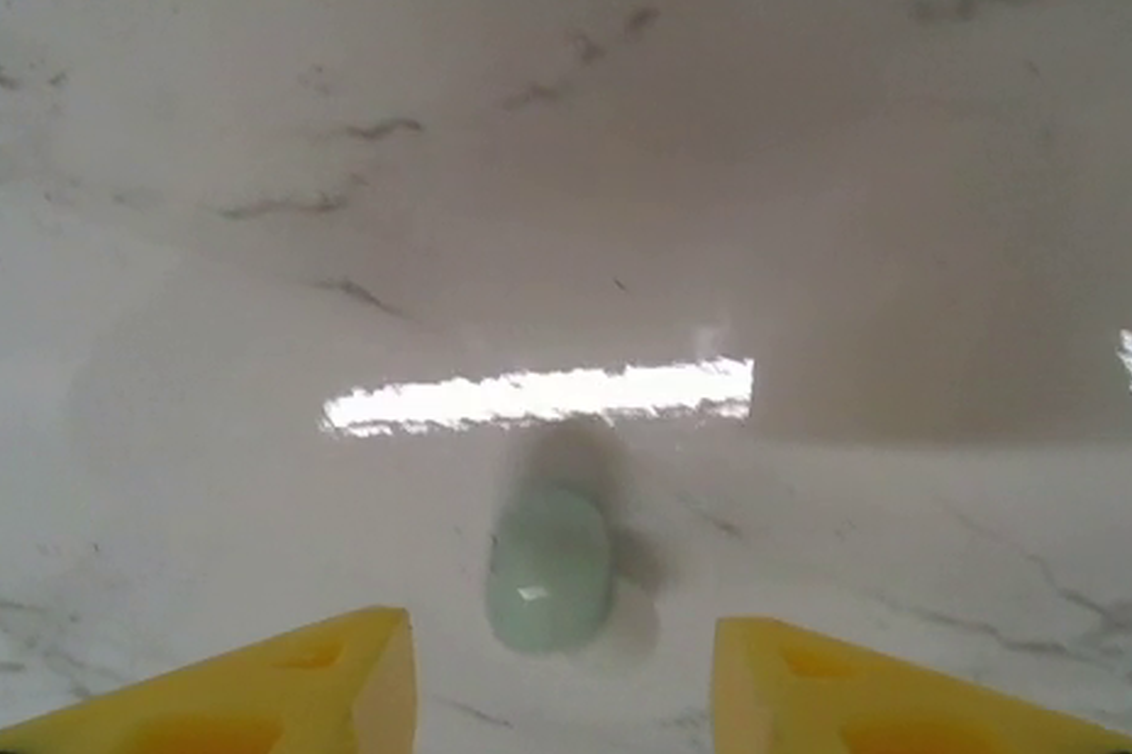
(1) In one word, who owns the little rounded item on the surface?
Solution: Unknown
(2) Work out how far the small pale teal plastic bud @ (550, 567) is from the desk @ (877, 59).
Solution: ~2.6 inches.
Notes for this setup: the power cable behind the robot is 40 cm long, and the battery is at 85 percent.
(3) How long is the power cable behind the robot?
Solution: The power cable is 40 cm long.
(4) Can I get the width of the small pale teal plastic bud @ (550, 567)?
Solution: ~0.6 inches.
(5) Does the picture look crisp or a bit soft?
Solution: A bit soft and blurry
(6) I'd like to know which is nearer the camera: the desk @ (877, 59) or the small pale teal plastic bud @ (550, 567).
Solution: The desk.
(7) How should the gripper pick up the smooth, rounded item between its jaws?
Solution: Gently, closing on both sides
